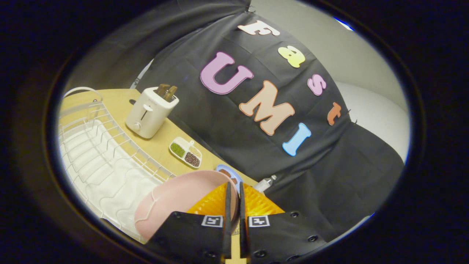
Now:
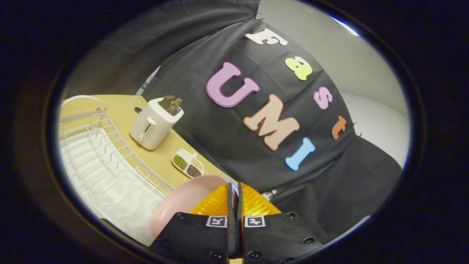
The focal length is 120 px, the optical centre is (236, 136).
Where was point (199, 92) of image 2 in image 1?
[194, 81]
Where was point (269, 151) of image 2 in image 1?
[266, 137]
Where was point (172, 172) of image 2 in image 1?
[170, 159]
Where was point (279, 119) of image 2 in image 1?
[274, 105]
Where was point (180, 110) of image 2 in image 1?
[175, 98]
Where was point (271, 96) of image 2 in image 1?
[265, 82]
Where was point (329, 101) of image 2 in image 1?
[323, 88]
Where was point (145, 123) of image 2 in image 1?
[141, 110]
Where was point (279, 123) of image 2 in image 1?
[274, 108]
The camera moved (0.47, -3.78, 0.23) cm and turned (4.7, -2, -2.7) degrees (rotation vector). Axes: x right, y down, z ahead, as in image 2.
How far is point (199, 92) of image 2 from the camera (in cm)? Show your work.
Match in image 1: (194, 81)
Lens distortion: too large to triangulate
Estimated depth ≈ 73.9 cm
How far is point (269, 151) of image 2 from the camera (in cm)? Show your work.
Match in image 1: (266, 137)
Lens distortion: small
With the camera's turn undone = (266, 137) rotated by (-4.7, 2, 2.7) degrees = (270, 148)
Disparity in y = 148 - 151 = -3 px, too small to triangulate
Estimated depth ≈ 86.3 cm
